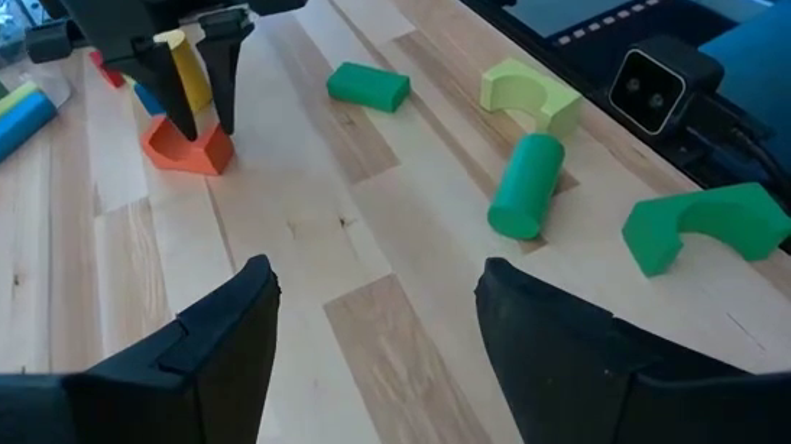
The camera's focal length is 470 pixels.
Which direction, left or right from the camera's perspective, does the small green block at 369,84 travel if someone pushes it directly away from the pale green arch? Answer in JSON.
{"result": "left"}

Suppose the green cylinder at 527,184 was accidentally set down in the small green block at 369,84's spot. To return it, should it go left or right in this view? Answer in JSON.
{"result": "right"}

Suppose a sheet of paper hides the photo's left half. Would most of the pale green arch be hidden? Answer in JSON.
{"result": "no"}

